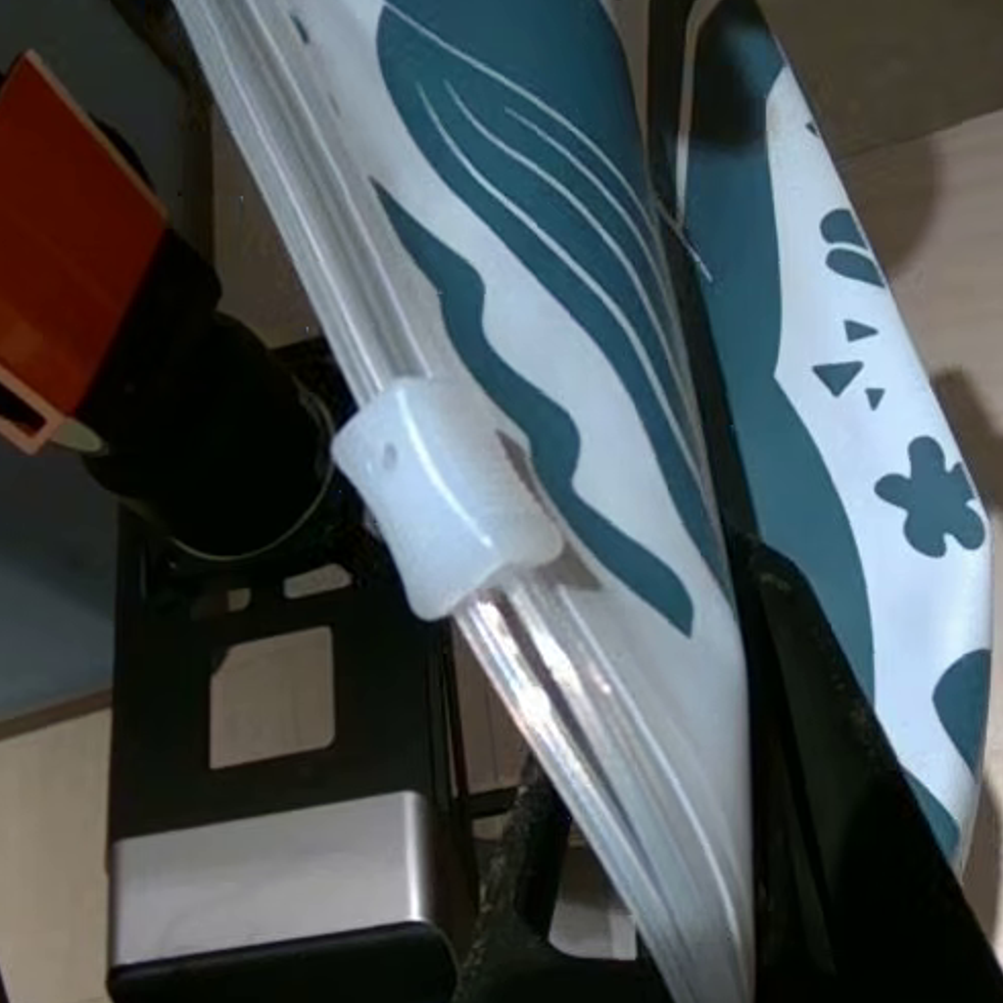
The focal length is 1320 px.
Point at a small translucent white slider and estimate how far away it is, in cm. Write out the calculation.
Position in the image: (419, 454)
Edges: (387, 386), (491, 580)
Size in pixels = sqrt((491 - 387)^2 + (580 - 386)^2) = 220 px
True size: about 1.2 cm
Distance from the camera = focal length * true size / size in pixels = 1320 * 1.2 / 220 = 7.2 cm
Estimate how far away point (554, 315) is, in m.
0.08
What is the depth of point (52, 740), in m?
1.42
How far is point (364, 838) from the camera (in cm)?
52.7
